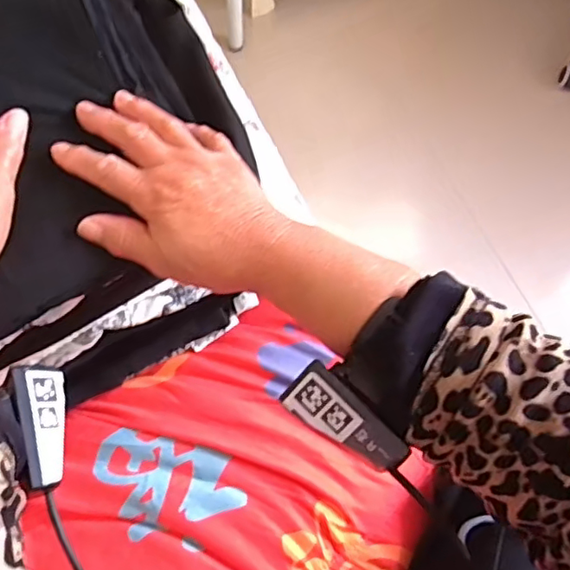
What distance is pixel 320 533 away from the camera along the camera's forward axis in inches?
18.84

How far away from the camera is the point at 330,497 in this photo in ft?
1.596

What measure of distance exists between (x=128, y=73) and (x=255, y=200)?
5.19 inches

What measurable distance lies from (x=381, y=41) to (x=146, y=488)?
1.283 meters

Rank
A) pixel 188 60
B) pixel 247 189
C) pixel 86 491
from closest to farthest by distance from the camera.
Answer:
pixel 247 189 → pixel 188 60 → pixel 86 491

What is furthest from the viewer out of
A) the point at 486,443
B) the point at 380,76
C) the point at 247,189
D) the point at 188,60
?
the point at 380,76

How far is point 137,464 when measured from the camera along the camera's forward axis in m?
0.490

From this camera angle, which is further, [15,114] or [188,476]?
[188,476]

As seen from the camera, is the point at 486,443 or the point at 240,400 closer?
the point at 486,443

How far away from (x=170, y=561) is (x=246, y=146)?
33.0cm

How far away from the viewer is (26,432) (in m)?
0.301

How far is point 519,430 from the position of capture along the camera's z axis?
0.271 metres

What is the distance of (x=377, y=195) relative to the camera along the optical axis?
1.155 meters

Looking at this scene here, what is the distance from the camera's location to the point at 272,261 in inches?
12.57

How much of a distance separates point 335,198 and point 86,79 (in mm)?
845

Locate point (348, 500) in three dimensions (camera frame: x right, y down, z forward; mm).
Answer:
(52, 180, 487)

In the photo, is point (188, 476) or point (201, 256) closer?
point (201, 256)

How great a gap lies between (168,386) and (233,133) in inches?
9.08

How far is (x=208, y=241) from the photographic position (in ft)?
1.076

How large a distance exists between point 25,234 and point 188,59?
0.557ft

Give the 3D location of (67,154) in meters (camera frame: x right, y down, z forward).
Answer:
(-0.135, -0.081, 0.364)

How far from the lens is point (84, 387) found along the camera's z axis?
0.493 m

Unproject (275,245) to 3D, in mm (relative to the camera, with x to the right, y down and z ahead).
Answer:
(-5, -21, 320)
